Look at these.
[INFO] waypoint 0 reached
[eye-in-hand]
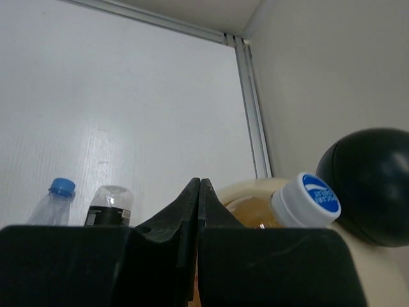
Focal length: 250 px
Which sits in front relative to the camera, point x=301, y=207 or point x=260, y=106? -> Point x=301, y=207 is closest.
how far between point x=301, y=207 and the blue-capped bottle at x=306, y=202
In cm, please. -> Best guess: 0.4 cm.
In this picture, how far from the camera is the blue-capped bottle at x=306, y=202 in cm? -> About 12.5 cm.
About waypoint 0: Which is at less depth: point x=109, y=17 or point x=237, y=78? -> Pretty sure it's point x=109, y=17.
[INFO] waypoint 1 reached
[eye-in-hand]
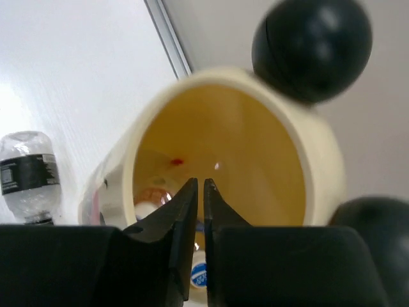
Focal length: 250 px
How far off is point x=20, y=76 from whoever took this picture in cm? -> Looks like 38.1 cm.
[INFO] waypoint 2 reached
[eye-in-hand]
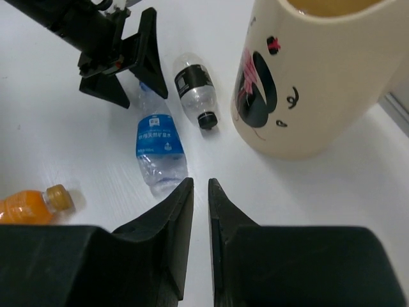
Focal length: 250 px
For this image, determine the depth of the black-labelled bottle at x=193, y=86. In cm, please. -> That's 41.4 cm.
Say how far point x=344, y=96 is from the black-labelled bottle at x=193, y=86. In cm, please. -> Around 23.4 cm, point to point.
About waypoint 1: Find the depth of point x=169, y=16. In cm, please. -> 57.5 cm or so.
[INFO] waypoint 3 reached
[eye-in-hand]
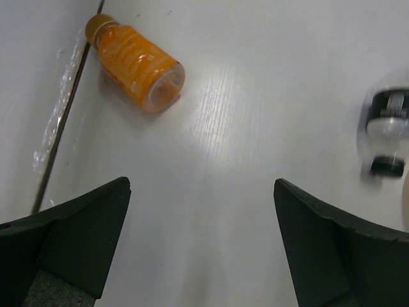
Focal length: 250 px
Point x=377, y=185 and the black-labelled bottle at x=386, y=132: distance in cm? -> Close to 7.3 cm.
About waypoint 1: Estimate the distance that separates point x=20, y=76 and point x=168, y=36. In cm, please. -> Straight line: 30.1 cm.
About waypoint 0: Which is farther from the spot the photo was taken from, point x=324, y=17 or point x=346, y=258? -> It would be point x=324, y=17.
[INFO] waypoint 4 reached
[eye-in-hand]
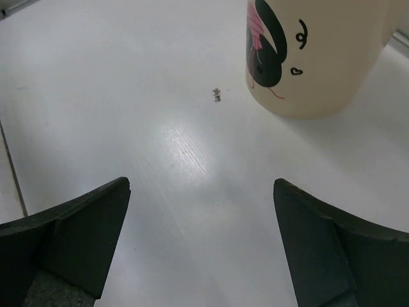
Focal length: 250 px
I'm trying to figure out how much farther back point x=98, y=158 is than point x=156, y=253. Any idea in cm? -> 7.5 cm.
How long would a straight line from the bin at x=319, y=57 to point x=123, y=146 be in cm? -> It comes to 33.4 cm.
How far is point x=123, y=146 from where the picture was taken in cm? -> 44.3 cm.
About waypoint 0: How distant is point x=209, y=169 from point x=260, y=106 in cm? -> About 25.3 cm apart.
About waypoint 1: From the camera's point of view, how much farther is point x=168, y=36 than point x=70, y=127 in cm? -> By about 15.7 cm.
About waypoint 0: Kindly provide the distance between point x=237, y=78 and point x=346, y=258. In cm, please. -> approx 67.9 cm
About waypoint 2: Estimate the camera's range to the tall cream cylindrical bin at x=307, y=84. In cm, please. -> About 25.9 cm from the camera.
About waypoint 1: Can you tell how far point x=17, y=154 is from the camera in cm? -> The depth is 30.8 cm.
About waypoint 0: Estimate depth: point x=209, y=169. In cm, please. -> Depth: 52.4 cm.
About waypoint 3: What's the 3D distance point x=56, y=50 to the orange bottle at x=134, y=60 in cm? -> Around 12.3 cm, point to point.
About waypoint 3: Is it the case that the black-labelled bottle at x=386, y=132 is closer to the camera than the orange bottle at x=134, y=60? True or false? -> false
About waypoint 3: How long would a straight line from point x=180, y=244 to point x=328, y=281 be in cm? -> That's roughly 21.1 cm.
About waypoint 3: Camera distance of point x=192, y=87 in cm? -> It's roughly 31.1 cm from the lens.
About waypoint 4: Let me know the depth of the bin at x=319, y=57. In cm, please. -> Approximately 29.7 cm.
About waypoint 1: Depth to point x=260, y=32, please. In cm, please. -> Depth: 16.2 cm.
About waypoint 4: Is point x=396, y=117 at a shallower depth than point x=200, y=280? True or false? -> false
